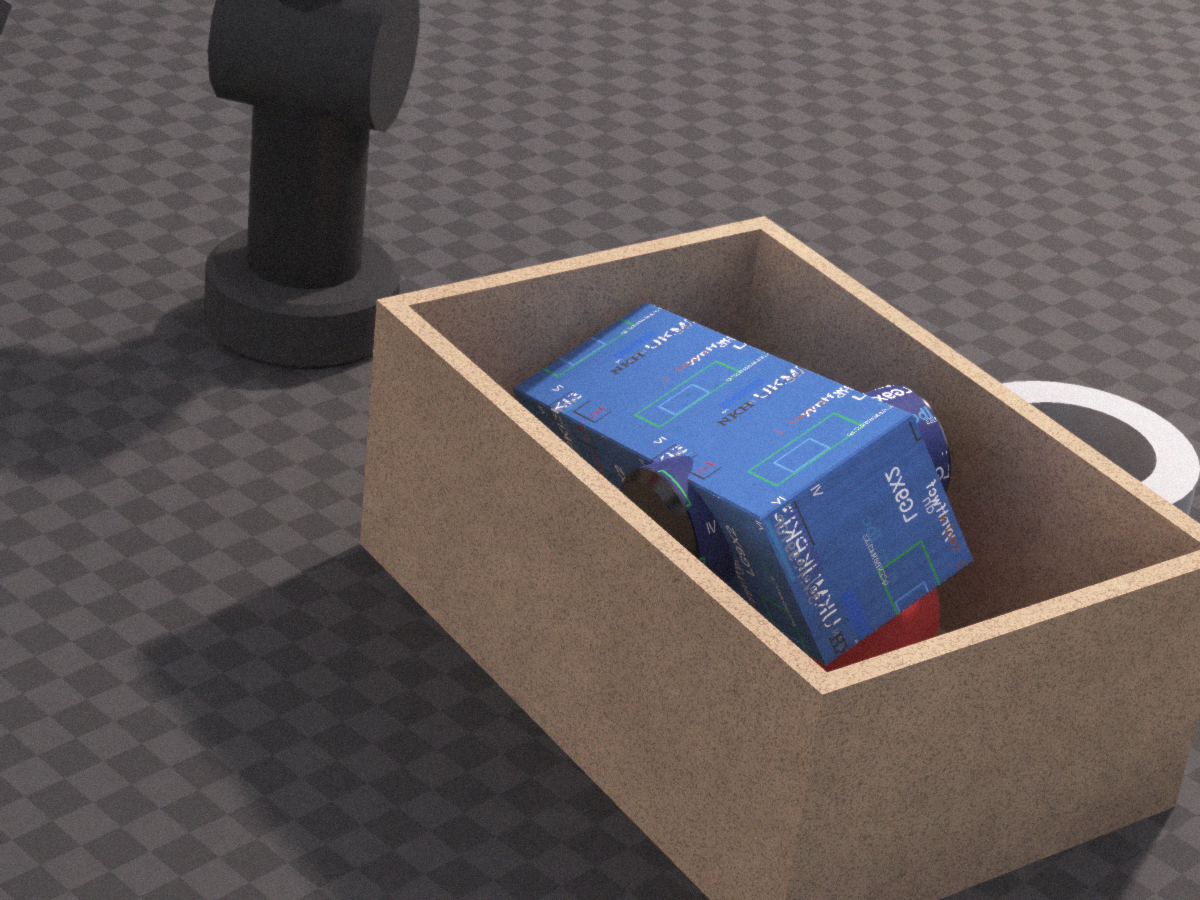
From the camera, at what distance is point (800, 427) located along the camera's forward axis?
1038mm

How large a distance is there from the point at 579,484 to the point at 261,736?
0.536 feet

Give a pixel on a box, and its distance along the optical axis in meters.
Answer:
[766, 469], 1.021 meters

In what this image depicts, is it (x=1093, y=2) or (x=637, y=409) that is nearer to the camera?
(x=637, y=409)

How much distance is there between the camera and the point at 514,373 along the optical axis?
3.842 feet

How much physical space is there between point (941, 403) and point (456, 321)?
0.204m

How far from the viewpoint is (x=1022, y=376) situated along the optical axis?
1.372 metres

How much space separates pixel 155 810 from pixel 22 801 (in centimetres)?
4.9

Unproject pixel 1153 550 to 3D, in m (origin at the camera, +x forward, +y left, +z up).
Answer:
(1.046, -0.212, -0.038)

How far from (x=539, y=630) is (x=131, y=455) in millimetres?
253

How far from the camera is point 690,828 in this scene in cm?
100.5

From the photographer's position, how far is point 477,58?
164.4 centimetres

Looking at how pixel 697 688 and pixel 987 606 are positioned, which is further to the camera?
pixel 987 606

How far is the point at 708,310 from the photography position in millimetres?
1219

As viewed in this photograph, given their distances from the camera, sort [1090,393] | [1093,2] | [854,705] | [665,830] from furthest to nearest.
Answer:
1. [1093,2]
2. [1090,393]
3. [665,830]
4. [854,705]

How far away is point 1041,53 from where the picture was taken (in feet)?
5.720

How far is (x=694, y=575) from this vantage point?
3.180 feet

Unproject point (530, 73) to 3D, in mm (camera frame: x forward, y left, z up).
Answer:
(1633, 42, 225)
